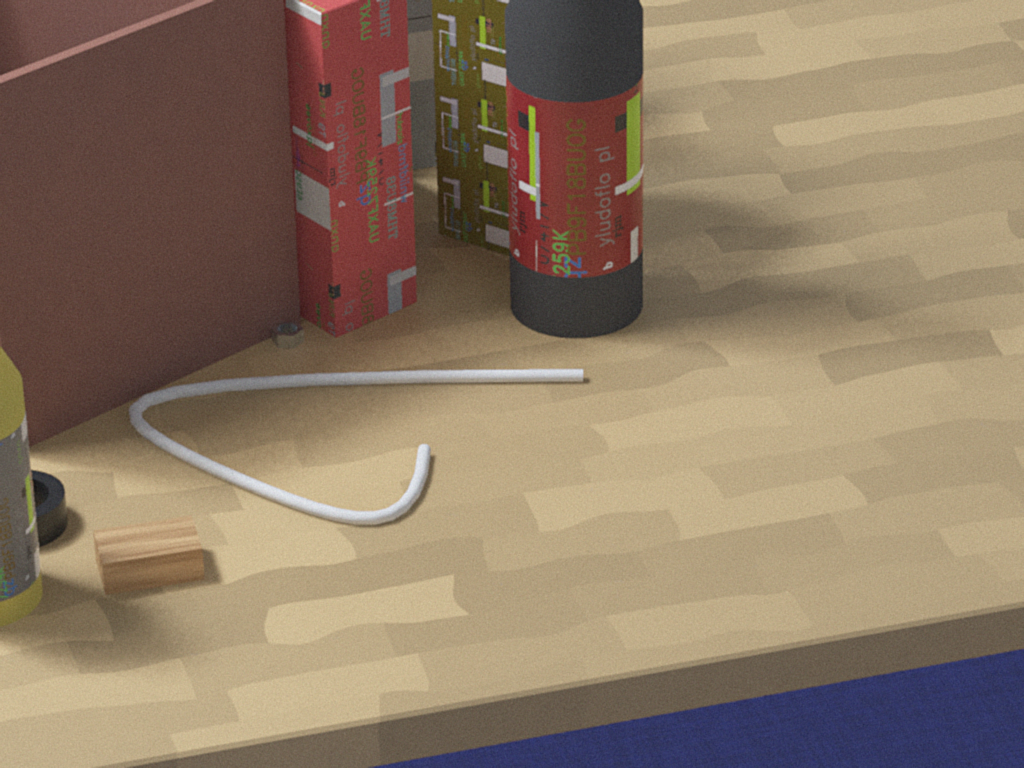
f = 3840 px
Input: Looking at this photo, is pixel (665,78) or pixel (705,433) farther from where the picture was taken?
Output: Pixel (665,78)
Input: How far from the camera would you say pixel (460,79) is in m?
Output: Around 2.21 m
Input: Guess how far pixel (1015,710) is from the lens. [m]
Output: Around 3.36 m
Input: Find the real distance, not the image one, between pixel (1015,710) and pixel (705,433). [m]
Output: Around 1.35 m
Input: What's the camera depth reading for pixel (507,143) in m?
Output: Around 2.14 m
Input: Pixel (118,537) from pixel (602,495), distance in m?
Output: Around 0.26 m
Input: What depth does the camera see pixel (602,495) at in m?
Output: Around 2.03 m
